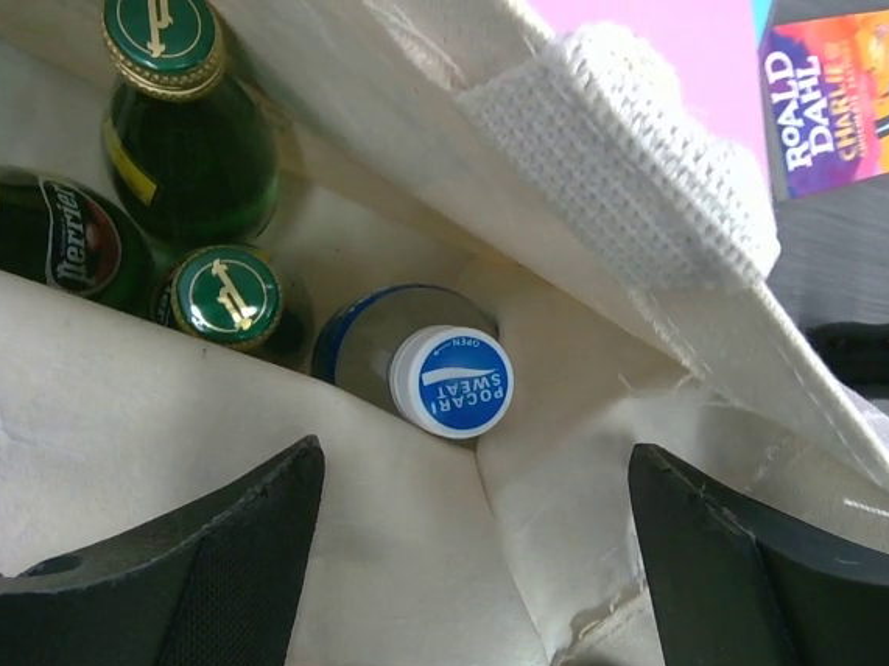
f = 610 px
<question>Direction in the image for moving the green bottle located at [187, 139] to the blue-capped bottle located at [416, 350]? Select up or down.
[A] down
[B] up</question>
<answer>A</answer>
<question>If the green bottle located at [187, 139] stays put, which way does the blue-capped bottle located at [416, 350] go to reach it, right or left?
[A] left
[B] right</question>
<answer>A</answer>
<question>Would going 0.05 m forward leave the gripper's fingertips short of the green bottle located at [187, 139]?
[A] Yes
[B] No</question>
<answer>A</answer>
